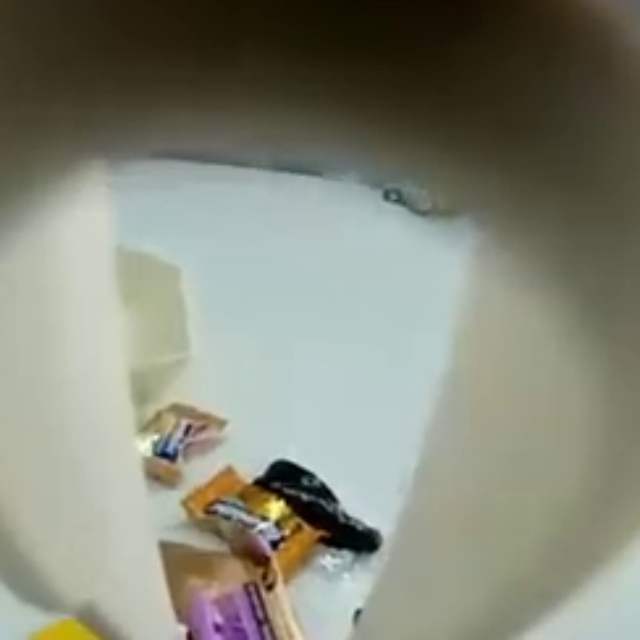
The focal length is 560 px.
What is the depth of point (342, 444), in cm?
23.6
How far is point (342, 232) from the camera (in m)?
0.66
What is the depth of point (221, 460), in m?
0.21
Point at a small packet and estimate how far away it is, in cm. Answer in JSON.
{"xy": [258, 525], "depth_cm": 16.6}
